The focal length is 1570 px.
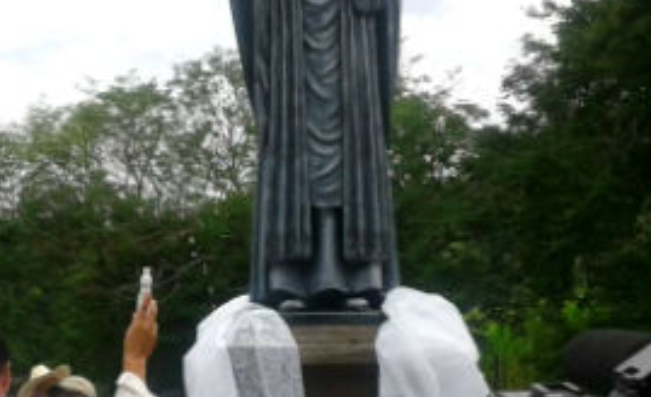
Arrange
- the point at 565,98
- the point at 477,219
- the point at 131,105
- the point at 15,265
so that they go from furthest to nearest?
1. the point at 131,105
2. the point at 15,265
3. the point at 477,219
4. the point at 565,98

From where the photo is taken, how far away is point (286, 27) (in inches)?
275

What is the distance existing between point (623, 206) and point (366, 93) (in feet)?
27.4

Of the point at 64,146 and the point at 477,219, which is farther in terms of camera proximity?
the point at 64,146

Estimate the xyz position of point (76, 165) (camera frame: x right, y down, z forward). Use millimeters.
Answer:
(-5134, -675, 32062)

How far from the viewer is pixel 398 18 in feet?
23.3

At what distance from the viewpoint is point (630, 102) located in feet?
49.7

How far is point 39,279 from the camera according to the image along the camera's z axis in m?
24.0

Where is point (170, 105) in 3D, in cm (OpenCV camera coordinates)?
(-320, -193, 3230)

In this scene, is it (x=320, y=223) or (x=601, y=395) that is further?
(x=320, y=223)

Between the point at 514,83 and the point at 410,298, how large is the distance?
10.3 meters

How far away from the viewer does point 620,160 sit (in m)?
15.2

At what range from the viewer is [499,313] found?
1975 cm

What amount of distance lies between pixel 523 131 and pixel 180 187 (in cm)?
1515

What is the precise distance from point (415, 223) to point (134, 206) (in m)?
8.52

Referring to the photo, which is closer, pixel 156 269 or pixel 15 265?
pixel 15 265

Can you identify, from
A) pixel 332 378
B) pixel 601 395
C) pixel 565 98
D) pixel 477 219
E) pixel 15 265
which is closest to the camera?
pixel 601 395

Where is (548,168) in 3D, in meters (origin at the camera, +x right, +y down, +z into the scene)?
(2.15, -0.29, 15.41)

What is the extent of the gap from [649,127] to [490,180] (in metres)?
2.71

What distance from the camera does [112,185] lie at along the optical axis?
102 feet

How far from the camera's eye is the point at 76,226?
95.6ft

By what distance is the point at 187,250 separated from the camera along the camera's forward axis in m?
28.6

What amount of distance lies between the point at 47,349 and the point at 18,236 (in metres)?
2.15
